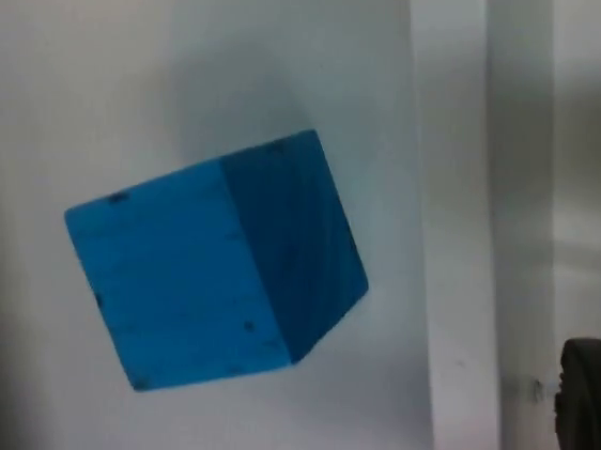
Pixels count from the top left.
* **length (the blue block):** 71 millimetres
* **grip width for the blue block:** 50 millimetres
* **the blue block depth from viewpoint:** 152 millimetres
